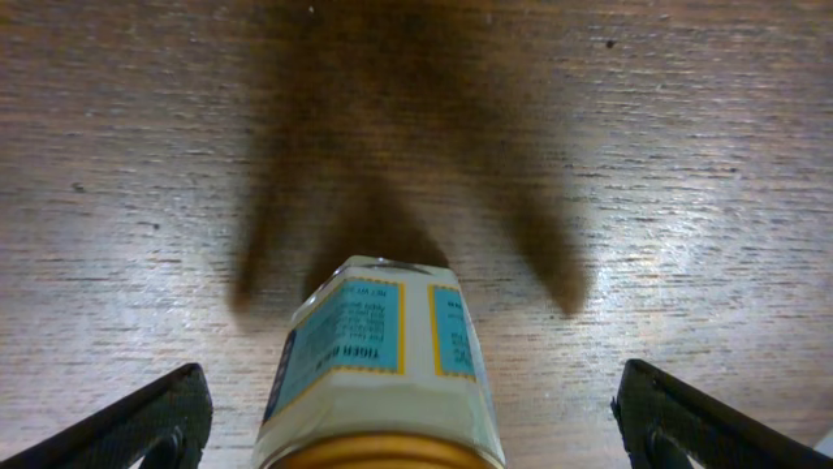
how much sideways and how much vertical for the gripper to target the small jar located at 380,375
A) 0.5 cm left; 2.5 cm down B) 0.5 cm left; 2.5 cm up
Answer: B
